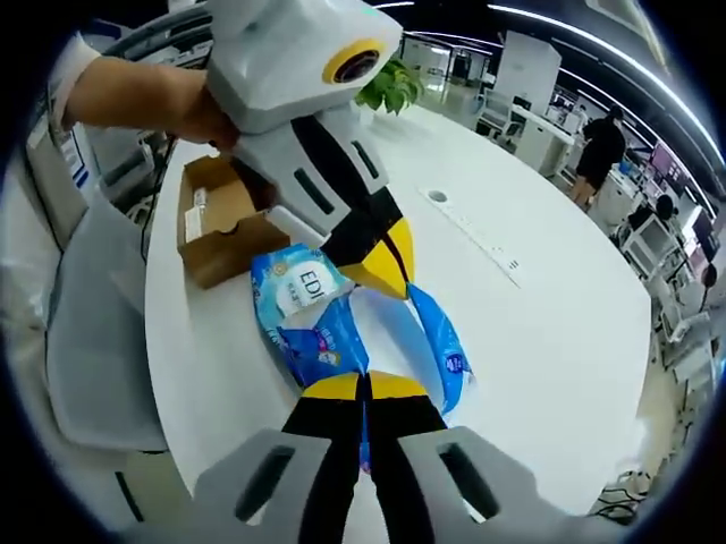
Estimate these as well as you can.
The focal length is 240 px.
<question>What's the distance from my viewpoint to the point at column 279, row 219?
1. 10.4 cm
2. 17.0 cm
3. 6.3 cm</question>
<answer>1</answer>
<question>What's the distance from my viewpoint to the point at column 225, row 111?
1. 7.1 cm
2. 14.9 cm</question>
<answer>1</answer>
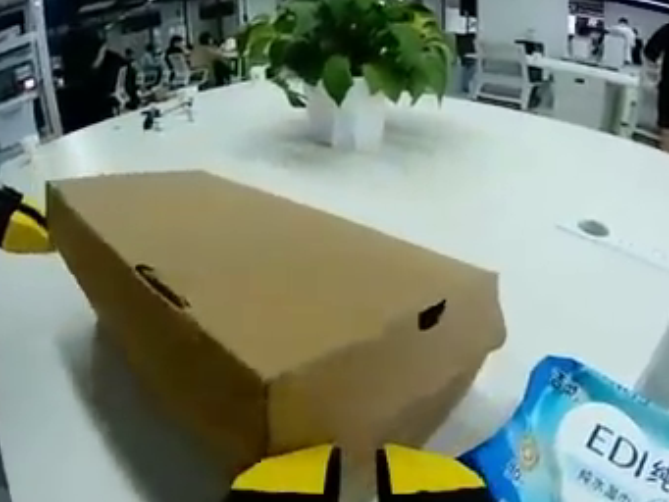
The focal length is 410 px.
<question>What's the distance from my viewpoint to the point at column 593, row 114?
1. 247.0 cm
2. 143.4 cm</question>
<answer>1</answer>
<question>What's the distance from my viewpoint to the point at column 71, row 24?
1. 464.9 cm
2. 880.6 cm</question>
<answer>1</answer>
